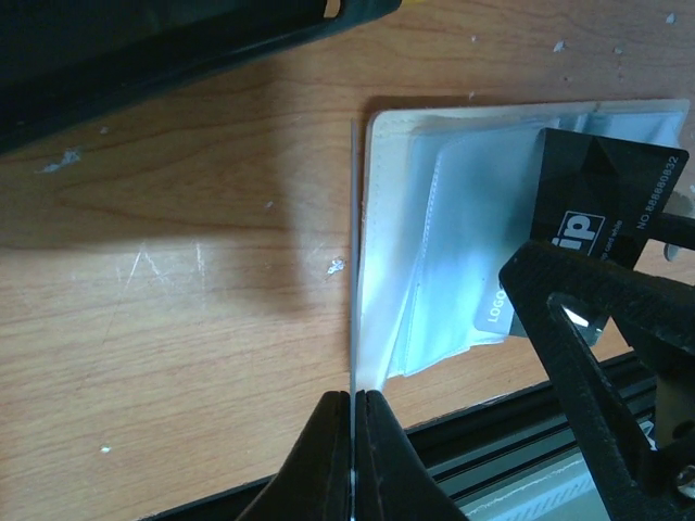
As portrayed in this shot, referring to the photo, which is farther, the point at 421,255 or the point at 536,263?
the point at 421,255

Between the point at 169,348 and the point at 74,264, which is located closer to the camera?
the point at 74,264

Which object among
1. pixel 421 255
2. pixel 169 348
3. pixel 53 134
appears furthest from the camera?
pixel 421 255

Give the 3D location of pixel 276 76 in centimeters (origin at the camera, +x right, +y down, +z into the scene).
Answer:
(-1.7, -4.8, 10.9)

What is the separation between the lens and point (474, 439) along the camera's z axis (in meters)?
0.253

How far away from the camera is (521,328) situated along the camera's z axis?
0.597 ft

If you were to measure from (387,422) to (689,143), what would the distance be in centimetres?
22.3

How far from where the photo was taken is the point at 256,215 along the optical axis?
0.124 metres

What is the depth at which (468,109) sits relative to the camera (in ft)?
0.453

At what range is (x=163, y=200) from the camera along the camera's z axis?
0.362ft

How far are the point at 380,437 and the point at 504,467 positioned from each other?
0.844 ft

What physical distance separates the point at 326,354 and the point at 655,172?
0.135 meters

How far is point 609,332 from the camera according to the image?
25.9 centimetres

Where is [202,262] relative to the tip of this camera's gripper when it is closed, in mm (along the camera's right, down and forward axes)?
(-42, -35, 28)

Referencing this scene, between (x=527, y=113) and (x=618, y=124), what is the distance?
0.053 m

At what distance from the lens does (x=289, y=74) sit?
0.110m

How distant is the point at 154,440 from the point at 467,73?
0.159 meters

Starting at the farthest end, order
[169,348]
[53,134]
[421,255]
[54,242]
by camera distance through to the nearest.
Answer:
1. [421,255]
2. [169,348]
3. [54,242]
4. [53,134]

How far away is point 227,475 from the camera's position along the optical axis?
0.167 meters

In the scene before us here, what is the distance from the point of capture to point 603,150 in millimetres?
150

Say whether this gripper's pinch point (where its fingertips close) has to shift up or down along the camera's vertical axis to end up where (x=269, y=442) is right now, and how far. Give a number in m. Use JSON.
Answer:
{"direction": "down", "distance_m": 0.037}

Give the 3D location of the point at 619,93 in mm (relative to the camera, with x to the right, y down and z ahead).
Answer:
(110, -67, 168)

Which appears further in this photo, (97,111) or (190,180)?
(190,180)

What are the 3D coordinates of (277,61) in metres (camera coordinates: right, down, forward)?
(-0.017, -0.051, 0.107)

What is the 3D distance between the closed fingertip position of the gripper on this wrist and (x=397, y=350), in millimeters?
82

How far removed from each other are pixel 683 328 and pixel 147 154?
12.9cm

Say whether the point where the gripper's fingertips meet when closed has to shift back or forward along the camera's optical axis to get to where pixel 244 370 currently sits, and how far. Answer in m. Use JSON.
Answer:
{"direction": "forward", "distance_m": 0.052}
